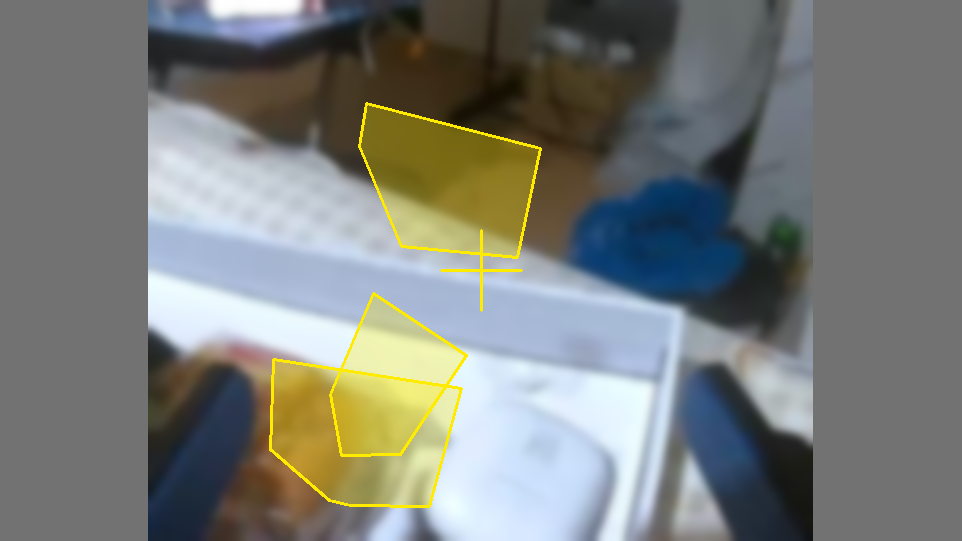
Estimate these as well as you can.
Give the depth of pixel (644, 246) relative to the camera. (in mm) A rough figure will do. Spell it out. One thousand one hundred twenty-five millimetres
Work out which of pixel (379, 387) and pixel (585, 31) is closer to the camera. Pixel (379, 387)
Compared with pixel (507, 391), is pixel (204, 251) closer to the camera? No
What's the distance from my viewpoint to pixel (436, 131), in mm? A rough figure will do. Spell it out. One thousand five hundred sixty-nine millimetres
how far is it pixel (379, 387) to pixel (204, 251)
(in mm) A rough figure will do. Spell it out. Ninety-one millimetres
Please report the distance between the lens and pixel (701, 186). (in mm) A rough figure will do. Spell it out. One thousand two hundred thirty-six millimetres
